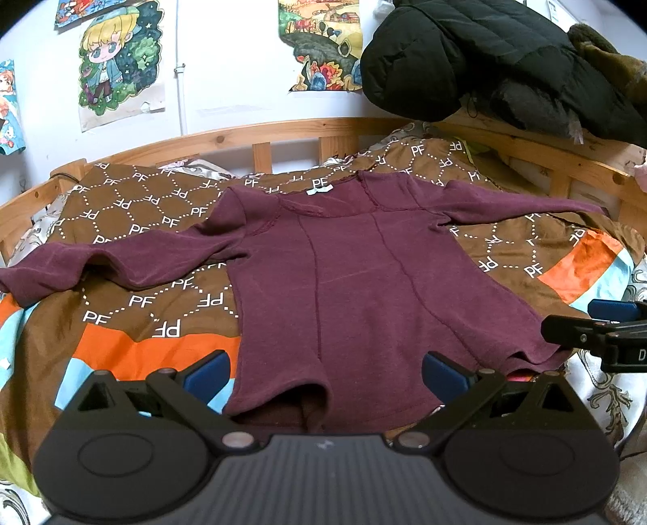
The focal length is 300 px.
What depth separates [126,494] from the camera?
34 millimetres

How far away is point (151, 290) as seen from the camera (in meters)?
0.360

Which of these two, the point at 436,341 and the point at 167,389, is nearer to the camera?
the point at 167,389

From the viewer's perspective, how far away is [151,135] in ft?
2.095

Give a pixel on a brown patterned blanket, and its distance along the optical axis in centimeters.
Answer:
(133, 299), 33.0 centimeters

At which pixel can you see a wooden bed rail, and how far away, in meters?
(250, 135), 0.698 meters

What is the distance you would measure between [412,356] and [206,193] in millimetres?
530

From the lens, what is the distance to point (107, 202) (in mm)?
422

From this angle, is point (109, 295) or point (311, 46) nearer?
point (109, 295)

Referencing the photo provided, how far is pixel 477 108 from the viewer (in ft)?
1.964

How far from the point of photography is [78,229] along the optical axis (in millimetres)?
354

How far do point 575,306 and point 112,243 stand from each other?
66.0 centimetres

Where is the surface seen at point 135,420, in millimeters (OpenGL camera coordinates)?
(-48, -35, -57)

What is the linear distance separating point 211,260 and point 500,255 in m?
0.447

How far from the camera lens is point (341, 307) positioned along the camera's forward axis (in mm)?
342

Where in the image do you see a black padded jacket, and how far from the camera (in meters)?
[485,56], 0.418 meters

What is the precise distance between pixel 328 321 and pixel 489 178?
0.518 meters

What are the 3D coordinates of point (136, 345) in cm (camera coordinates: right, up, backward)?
(-21.1, -7.4, -27.9)

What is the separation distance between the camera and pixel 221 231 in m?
0.497

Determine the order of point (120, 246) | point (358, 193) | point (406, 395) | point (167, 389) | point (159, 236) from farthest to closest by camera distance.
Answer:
point (358, 193), point (159, 236), point (120, 246), point (406, 395), point (167, 389)
